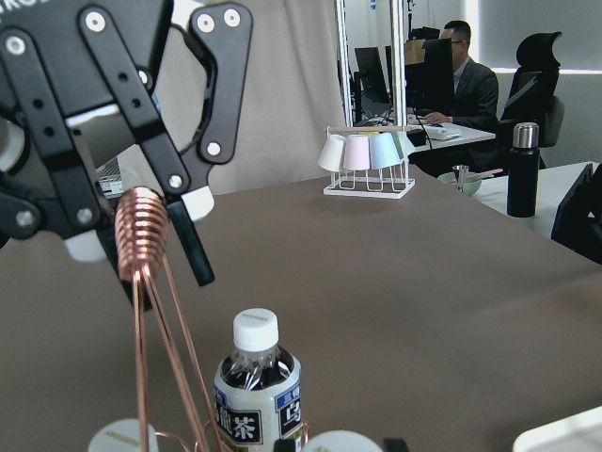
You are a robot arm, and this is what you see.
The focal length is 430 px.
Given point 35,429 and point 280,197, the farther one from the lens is point 280,197.
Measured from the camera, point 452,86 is 2.03 m away.
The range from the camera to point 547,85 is 2.59 m.
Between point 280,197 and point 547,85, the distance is 2.16 m.
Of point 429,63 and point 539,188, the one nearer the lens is point 539,188.
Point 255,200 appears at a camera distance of 1.27 m.
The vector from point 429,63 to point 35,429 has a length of 2.09 m.
